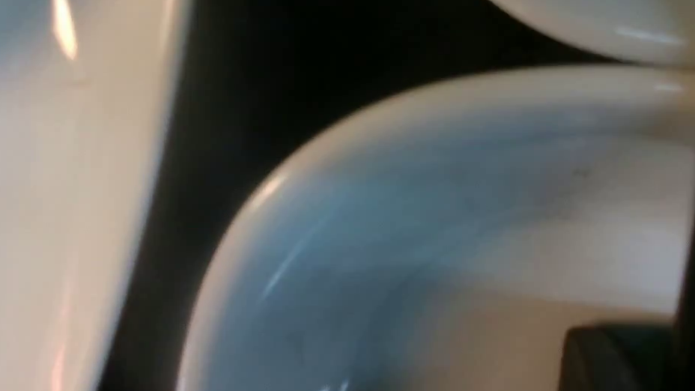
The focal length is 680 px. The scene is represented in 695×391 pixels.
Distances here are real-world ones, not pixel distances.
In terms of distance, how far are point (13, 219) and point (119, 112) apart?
2.8cm

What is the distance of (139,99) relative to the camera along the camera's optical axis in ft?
0.363

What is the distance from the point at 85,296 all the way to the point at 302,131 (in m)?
0.051

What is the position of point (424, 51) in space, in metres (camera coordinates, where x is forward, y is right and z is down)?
(0.104, 0.012, -0.022)

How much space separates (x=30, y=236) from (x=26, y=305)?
0.046 ft

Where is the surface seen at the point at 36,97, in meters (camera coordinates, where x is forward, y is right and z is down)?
(0.112, -0.049, -0.016)

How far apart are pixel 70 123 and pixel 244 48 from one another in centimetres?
3.1

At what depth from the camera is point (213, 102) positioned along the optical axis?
0.361 ft

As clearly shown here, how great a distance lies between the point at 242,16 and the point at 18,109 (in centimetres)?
4.0

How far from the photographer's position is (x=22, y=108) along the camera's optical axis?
0.113 metres

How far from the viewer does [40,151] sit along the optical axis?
11.5 centimetres

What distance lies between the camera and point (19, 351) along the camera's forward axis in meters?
0.130

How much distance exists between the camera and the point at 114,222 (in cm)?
11.9

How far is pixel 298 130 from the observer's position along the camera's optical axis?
0.362 feet

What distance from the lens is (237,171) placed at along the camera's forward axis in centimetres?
11.4

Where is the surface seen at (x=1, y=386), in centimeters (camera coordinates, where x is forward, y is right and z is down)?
(13.3, -6.5, 3.6)

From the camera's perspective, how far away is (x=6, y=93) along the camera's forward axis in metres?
0.112

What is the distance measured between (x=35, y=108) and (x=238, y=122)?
0.032 m
